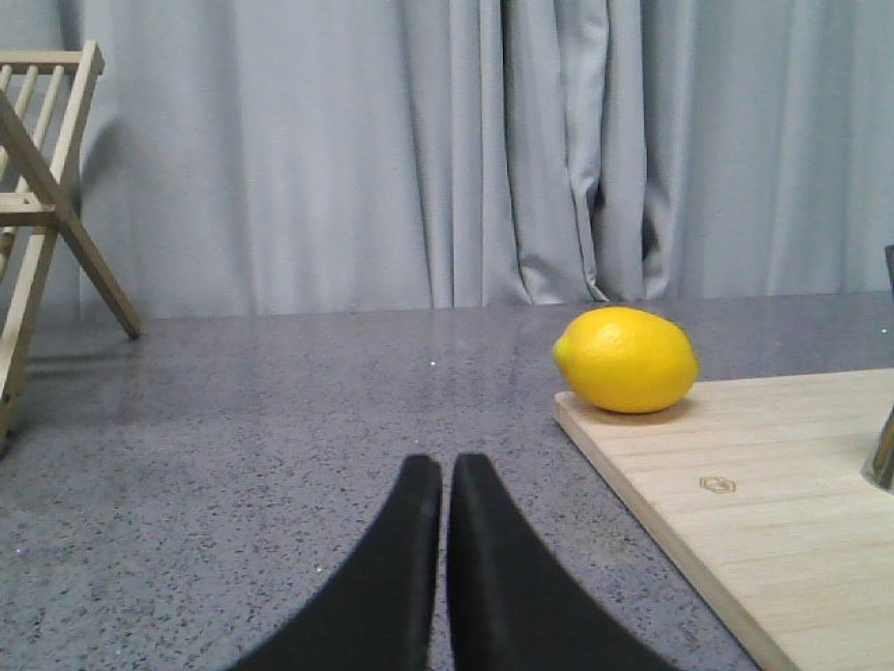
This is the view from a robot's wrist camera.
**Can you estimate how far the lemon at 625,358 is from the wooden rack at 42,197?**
41.1 centimeters

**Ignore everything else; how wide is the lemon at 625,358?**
8.6 centimeters

